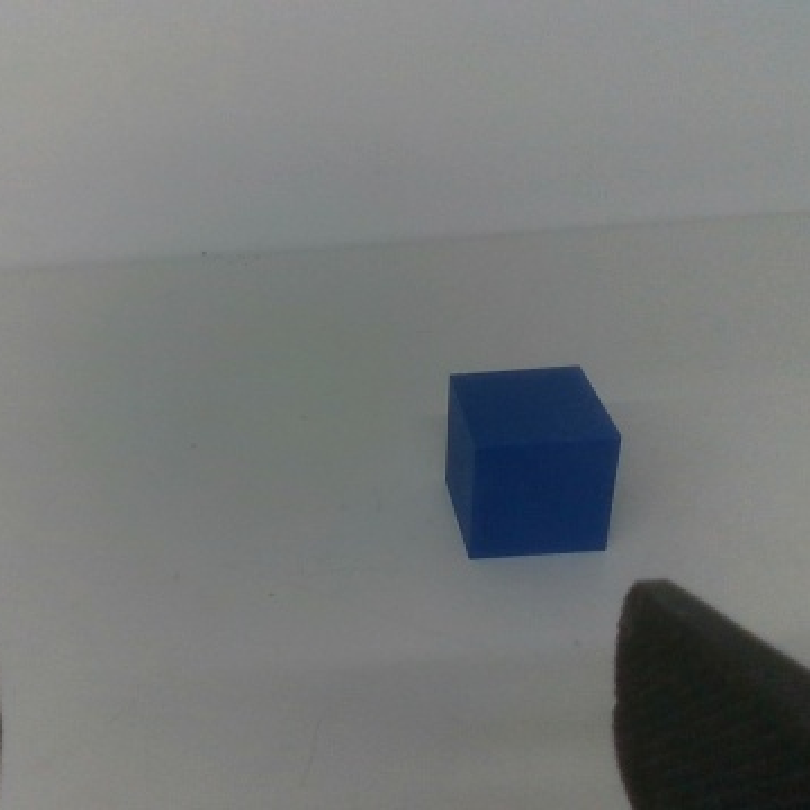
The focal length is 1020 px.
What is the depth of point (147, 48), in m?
0.56
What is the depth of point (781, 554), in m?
0.36
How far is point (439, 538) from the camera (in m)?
0.38
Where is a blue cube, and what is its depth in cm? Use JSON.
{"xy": [534, 439], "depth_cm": 34.8}
